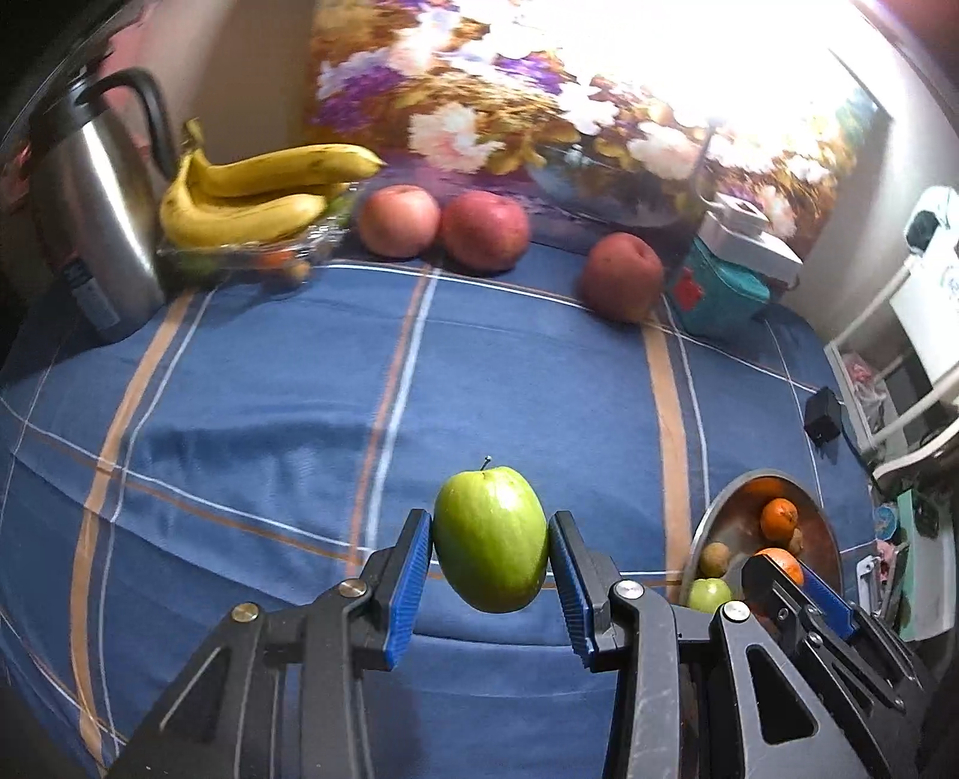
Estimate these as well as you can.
Should a planner that only sees the right half of the picture be able to grasp the small orange seen at x=780, y=518?
Options: yes | no
Answer:
yes
Scanning the photo from its right edge to its left, does the centre come after or before the metal bowl seen at x=730, y=520?
Options: before | after
Answer:
after
With focus locked on the small orange seen at x=780, y=518, does the green fruit seen at x=491, y=539 sit in front of the focus or behind the focus?
Options: in front of the focus | behind the focus
Answer:
in front of the focus
If the camera's near clipping plane were pushed steadily outward, which of the small orange seen at x=780, y=518 or the green fruit seen at x=491, y=539 would get clipped first?
Options: the green fruit | the small orange
Answer:
the green fruit
Along the image's horizontal, which way should someone push the small orange seen at x=780, y=518 to move it toward the green fruit seen at x=491, y=539, left or right?
Options: left | right
Answer:
left
